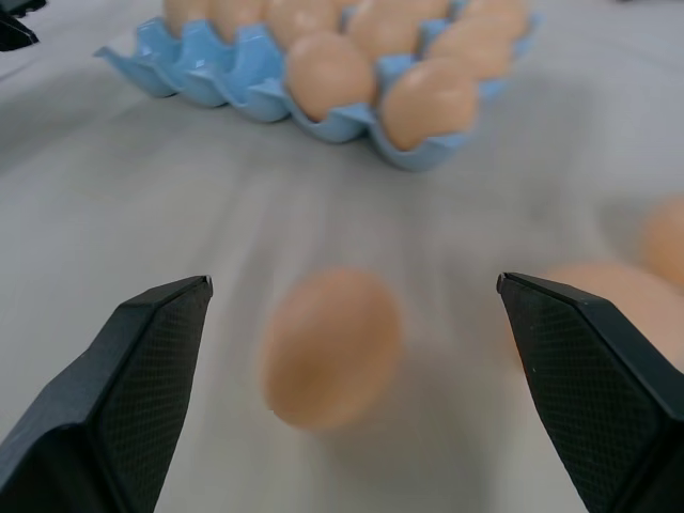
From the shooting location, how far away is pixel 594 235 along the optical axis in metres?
0.167

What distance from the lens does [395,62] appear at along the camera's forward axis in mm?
205

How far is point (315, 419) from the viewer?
10.6 cm

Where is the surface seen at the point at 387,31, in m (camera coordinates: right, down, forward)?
(0.027, -0.115, 0.215)

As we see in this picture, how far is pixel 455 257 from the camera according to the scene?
17.0cm

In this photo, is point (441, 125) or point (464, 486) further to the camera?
point (441, 125)

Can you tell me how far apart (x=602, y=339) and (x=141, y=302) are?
7.8 centimetres

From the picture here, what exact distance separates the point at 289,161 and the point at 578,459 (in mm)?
195

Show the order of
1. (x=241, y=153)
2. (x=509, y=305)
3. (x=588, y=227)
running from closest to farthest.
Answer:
1. (x=509, y=305)
2. (x=588, y=227)
3. (x=241, y=153)

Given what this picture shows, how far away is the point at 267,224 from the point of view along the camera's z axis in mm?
197

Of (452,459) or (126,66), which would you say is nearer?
(452,459)

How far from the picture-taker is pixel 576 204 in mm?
181

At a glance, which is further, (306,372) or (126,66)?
(126,66)

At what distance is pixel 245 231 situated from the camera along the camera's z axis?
0.195m

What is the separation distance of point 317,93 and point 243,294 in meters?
0.101

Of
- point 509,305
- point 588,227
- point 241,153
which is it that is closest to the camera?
point 509,305

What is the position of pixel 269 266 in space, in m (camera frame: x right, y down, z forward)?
(-0.027, 0.005, 0.177)

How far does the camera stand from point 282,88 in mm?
210

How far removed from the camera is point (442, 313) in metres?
0.148

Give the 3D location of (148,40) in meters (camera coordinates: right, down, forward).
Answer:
(-0.117, -0.135, 0.261)

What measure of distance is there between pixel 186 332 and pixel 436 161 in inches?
5.72

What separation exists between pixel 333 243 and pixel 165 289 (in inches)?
4.08

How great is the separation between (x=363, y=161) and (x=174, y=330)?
0.164m
